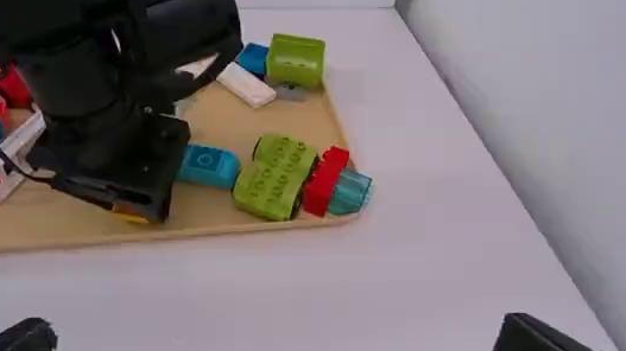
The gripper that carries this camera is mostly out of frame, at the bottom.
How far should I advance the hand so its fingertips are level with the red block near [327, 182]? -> Around 30.7 centimetres to go.
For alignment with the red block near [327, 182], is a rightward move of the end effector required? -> Yes
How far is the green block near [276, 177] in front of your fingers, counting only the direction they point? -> The green block near [276, 177] is 31.9 centimetres ahead.
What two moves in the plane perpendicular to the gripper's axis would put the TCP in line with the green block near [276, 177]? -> It's 0.1 centimetres to the left and 12.2 centimetres down in the gripper's frame.
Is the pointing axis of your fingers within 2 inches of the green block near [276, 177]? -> No
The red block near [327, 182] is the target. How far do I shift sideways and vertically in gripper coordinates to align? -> In the end effector's frame, pointing the fingers straight at the red block near [327, 182] calls for a shift of 4.5 centimetres to the right and 12.1 centimetres down.
